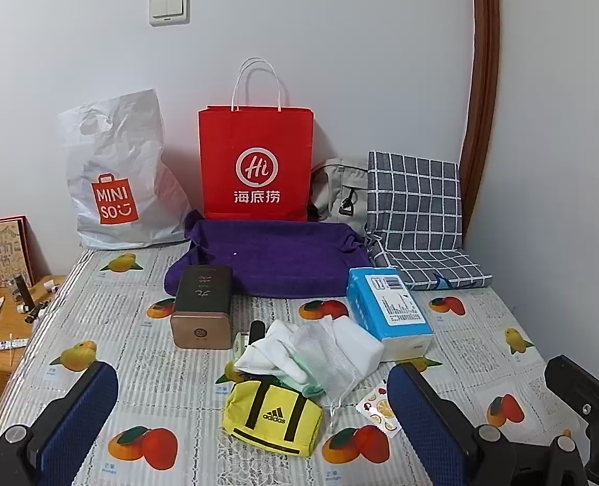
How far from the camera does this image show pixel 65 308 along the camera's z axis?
0.44 meters

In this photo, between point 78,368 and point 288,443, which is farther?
point 78,368

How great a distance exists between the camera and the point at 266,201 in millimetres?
685

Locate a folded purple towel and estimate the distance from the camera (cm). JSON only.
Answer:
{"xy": [268, 257], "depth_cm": 63.9}

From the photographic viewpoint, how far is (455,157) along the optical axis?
0.85m

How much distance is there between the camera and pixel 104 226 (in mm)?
560

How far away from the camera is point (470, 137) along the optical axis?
801mm

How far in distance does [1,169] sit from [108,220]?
1.579ft

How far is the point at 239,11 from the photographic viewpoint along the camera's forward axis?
1.905ft

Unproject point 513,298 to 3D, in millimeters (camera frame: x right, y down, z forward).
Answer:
(568, 128, 704)

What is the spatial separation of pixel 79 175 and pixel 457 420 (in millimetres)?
661

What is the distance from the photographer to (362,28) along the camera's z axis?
0.65 m

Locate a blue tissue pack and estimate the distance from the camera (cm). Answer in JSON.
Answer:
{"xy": [389, 315], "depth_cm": 44.2}

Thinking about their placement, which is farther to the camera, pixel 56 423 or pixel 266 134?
pixel 266 134

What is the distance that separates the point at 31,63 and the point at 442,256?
1109 mm

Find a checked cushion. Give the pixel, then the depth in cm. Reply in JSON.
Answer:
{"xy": [416, 218], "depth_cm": 69.7}

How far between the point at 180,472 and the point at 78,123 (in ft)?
1.90

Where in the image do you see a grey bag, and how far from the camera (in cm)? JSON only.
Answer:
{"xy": [340, 188], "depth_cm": 72.0}

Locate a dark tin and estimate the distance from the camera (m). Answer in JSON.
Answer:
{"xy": [202, 315], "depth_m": 0.396}

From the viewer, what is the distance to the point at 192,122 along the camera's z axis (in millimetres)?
685

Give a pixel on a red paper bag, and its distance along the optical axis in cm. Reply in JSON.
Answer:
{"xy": [256, 166], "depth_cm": 64.3}

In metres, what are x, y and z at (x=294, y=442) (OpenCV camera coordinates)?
(0.001, 0.214, 0.302)

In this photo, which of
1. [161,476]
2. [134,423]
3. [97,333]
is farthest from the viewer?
[97,333]
